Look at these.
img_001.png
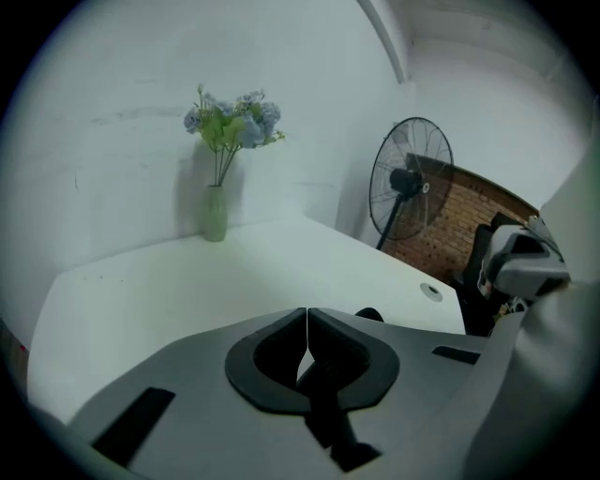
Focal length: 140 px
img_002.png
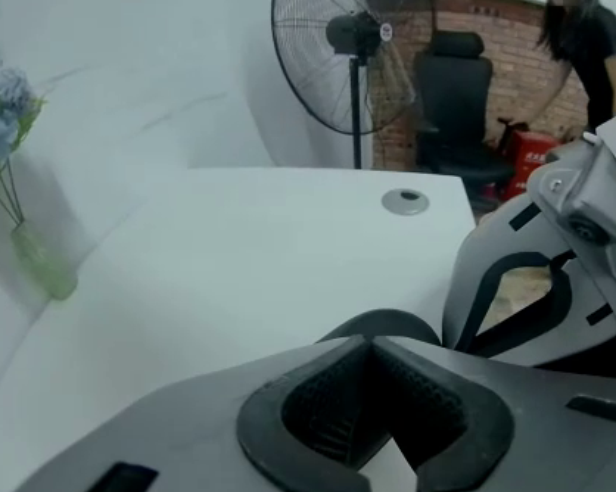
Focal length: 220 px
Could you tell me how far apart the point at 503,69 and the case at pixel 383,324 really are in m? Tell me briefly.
They're about 1.854 meters apart.

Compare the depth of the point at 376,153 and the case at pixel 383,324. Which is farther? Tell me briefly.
The point at 376,153, it's more distant.

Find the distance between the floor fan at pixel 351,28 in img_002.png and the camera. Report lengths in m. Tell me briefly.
About 0.549 meters from the camera.

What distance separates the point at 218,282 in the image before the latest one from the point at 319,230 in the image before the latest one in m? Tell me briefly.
Close to 0.348 meters.

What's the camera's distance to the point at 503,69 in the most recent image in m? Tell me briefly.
It's 0.842 meters away.

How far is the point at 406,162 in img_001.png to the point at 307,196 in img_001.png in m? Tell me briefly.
Estimated: 0.672 meters.

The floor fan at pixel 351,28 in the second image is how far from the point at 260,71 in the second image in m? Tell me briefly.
~0.346 meters

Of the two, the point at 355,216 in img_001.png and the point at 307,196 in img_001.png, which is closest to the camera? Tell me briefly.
The point at 307,196 in img_001.png is closest.

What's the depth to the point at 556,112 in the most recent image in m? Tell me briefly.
I'd say 0.800 meters.

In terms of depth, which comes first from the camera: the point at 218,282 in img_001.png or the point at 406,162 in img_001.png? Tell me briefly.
The point at 218,282 in img_001.png is the nearer one.

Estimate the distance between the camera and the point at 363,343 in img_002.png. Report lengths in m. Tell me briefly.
Its depth is about 0.102 meters.

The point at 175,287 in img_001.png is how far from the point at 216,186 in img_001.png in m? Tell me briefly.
It comes to 0.206 meters.

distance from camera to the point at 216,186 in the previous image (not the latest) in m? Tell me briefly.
Somewhere near 0.258 meters.

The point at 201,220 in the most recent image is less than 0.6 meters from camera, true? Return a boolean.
true

